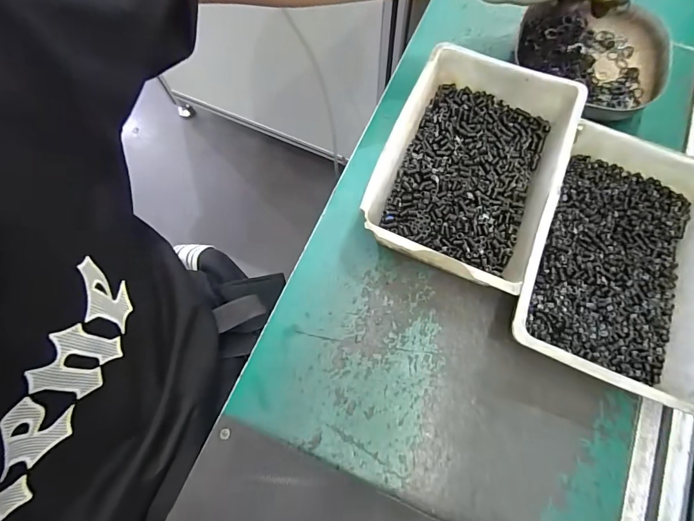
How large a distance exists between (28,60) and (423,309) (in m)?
0.288

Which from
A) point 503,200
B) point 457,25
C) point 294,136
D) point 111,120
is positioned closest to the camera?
point 111,120

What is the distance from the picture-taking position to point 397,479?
278 millimetres

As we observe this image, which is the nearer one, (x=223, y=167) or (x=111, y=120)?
(x=111, y=120)

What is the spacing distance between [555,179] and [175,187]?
3.749 ft

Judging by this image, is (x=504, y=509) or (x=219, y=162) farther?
(x=219, y=162)

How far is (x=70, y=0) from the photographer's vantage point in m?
0.205

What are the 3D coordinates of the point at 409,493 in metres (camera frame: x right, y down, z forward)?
(0.047, 0.171, 0.274)

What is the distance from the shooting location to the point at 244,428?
295 millimetres

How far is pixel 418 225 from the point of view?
0.322m

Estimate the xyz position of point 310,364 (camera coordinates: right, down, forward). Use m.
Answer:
(-0.029, 0.085, 0.308)

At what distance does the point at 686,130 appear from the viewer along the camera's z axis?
0.363 m

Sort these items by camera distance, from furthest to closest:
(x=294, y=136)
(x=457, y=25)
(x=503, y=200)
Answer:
(x=294, y=136)
(x=457, y=25)
(x=503, y=200)

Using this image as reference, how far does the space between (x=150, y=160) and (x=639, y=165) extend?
4.064 feet

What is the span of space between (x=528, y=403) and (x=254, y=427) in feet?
0.704

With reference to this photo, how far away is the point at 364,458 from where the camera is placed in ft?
0.928

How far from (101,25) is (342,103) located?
74.9cm

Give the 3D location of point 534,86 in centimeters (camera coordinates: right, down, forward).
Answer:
(17.0, -15.7, 33.2)

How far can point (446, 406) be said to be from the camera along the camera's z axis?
11.49 inches

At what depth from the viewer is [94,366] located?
25.0cm

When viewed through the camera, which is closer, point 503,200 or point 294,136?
point 503,200

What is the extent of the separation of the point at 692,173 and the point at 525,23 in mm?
224

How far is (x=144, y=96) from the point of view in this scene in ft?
3.783
